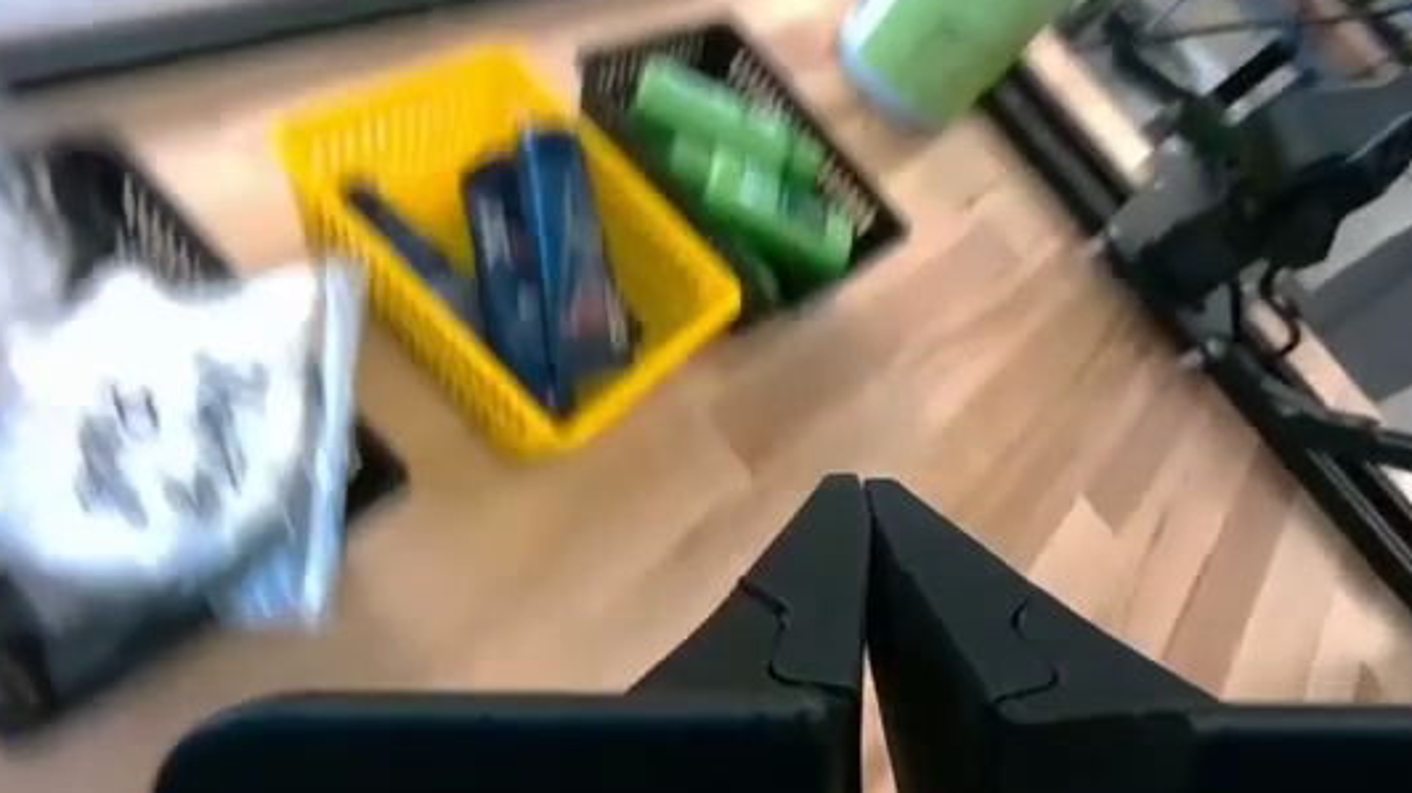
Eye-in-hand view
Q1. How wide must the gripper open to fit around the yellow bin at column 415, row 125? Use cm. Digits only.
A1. 15.3

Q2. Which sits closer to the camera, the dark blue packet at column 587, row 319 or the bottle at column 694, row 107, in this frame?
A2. dark blue packet

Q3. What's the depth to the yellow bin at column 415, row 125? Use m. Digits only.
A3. 0.339

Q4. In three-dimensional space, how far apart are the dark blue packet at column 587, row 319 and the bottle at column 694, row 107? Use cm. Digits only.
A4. 12.5

